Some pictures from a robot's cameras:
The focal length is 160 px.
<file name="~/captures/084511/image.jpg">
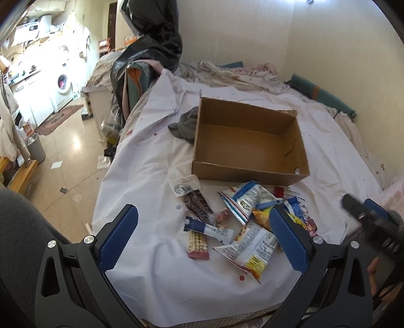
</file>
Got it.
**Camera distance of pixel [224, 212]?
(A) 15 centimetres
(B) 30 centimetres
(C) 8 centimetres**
(B)

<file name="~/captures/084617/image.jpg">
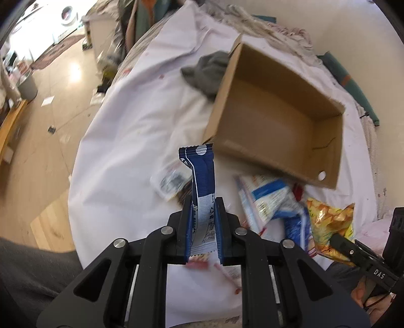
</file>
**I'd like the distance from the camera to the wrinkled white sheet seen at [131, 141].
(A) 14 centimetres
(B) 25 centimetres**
(B)

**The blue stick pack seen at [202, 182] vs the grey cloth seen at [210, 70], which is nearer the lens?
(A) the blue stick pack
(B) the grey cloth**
(A)

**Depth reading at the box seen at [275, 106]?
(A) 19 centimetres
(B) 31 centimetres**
(B)

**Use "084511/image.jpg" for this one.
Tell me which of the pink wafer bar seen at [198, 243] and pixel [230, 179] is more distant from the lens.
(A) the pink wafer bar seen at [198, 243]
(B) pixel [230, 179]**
(B)

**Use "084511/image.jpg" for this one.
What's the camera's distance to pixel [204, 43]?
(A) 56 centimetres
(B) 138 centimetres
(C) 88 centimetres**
(B)

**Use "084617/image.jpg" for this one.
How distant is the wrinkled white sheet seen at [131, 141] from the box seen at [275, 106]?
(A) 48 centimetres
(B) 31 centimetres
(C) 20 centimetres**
(B)

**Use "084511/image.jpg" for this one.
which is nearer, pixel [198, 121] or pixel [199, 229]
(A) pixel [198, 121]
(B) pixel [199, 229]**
(B)

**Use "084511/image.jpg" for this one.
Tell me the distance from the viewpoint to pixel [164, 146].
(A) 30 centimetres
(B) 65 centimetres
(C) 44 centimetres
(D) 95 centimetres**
(C)

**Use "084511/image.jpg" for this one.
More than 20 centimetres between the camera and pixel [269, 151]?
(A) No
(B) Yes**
(B)

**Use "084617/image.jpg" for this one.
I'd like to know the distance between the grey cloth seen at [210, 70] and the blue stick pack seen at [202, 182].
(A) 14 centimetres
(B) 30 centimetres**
(B)

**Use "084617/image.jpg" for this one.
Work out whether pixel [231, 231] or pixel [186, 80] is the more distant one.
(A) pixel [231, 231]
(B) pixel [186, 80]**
(B)

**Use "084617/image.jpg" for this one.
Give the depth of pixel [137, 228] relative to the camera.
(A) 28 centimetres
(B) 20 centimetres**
(B)

